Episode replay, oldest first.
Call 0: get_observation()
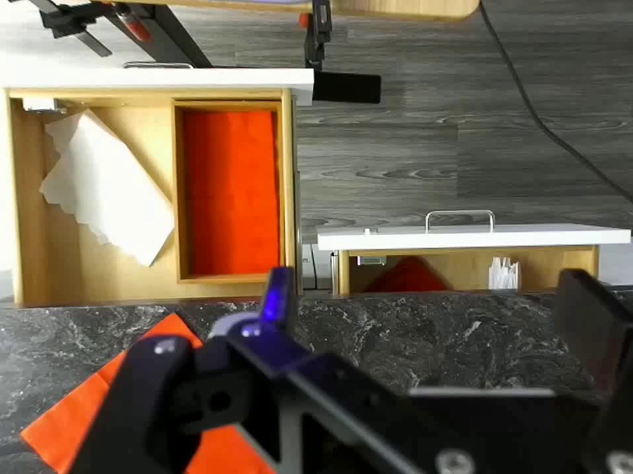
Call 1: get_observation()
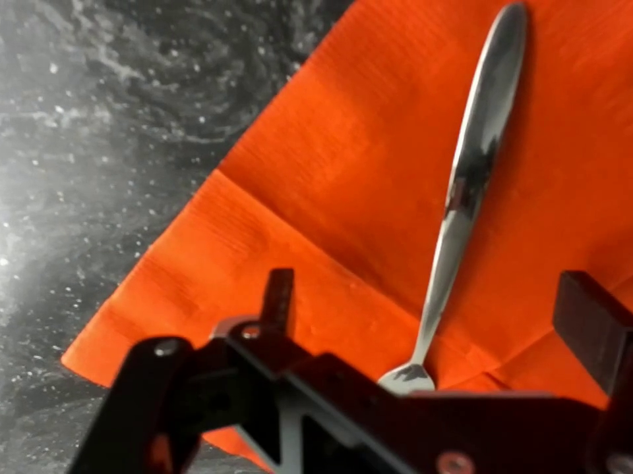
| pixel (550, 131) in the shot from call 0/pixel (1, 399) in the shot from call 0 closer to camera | Pixel (1, 399) in the shot from call 0 |
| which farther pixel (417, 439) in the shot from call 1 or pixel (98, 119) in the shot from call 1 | Pixel (98, 119) in the shot from call 1 |
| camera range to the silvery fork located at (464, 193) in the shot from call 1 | 15cm |
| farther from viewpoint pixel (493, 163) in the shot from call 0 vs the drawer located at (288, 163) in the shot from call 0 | Pixel (493, 163) in the shot from call 0 |
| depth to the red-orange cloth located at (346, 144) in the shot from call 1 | 15cm |
